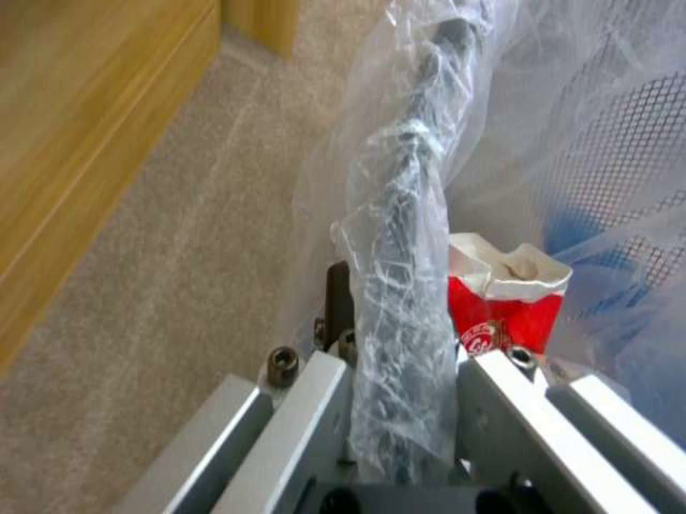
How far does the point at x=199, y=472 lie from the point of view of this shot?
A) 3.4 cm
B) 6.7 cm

B) 6.7 cm

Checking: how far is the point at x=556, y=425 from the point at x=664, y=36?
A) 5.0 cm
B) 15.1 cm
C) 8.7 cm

B) 15.1 cm

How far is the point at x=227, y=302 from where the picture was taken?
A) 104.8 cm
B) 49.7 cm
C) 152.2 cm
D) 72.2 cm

B) 49.7 cm

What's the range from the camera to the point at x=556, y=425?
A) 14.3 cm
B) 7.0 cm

B) 7.0 cm

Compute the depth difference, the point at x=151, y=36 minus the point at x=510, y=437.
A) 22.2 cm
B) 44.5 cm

B) 44.5 cm

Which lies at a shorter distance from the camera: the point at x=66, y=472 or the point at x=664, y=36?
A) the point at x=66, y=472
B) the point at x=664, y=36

B) the point at x=664, y=36

